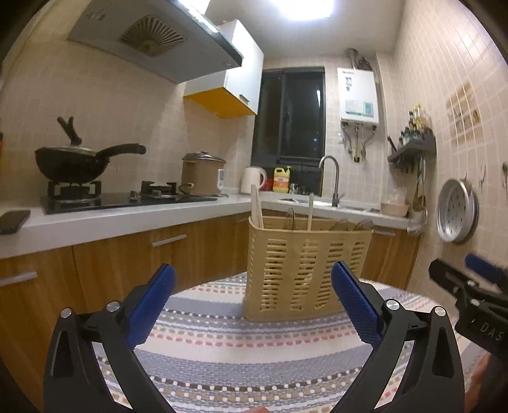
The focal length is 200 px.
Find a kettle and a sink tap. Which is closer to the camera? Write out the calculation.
Kettle: pixel (253, 174), depth ≈ 160.0 cm
Sink tap: pixel (336, 198), depth ≈ 140.5 cm
Compare the depths: 140.5 < 160.0
Answer: sink tap
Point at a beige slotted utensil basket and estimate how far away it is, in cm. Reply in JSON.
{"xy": [290, 266], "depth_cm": 24.8}
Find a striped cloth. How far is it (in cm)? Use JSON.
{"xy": [209, 359], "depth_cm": 18.0}
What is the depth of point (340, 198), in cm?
144.7
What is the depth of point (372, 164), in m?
1.403
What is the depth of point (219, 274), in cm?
86.1
